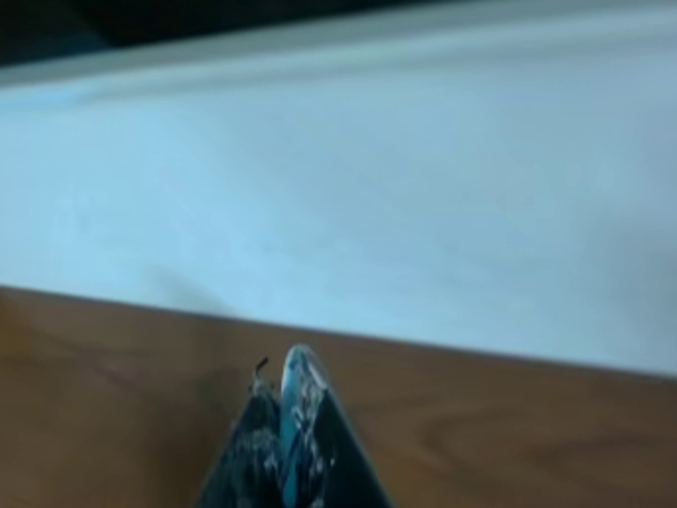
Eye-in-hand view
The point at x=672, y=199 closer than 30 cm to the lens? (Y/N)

N

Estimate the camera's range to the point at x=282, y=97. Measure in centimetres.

About 53.8 cm

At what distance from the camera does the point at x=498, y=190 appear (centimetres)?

About 53.8 cm

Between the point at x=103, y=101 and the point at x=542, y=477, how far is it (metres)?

About 0.540 m

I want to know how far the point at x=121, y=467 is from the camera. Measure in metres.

About 0.717 m

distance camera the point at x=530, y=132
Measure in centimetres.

About 48.9 cm

